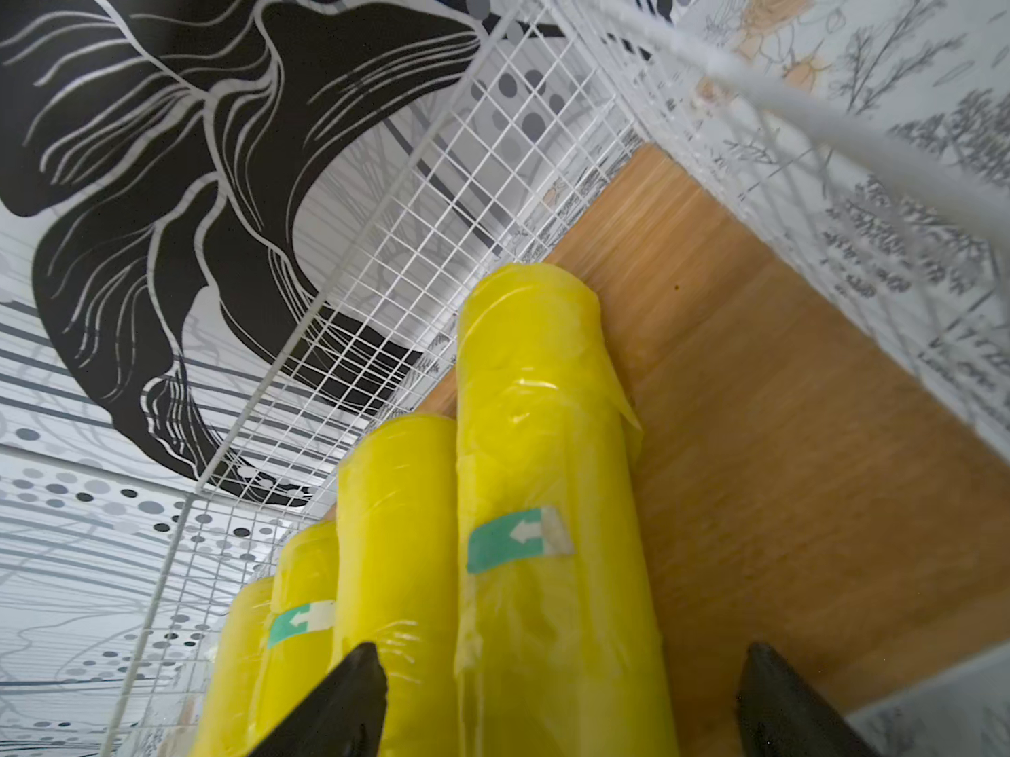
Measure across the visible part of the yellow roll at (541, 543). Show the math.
Real size: about 4.2 cm
Endpoints: (460, 548), (639, 537)
Size in the image = sqrt((639 - 460)^2 + (548 - 537)^2) = 179 px
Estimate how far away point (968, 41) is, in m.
0.128
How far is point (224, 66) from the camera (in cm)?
22.8
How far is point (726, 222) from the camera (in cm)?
14.7
